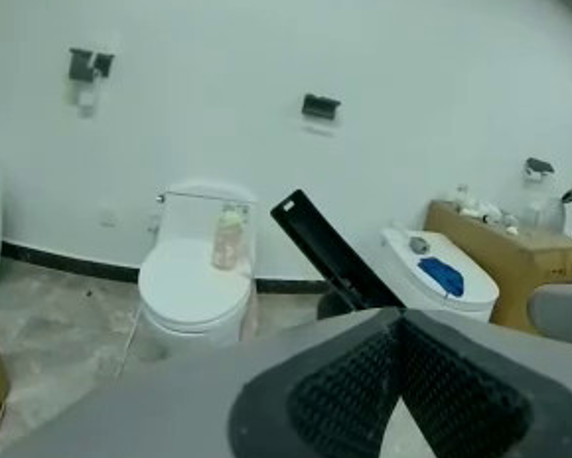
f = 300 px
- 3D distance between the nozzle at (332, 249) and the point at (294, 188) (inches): 48.2
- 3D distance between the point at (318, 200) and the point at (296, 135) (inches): 14.2
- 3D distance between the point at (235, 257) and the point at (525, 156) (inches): 78.6
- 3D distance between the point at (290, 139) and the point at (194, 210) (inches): 22.4
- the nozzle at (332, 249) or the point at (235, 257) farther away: point at (235, 257)
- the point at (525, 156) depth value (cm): 160.7
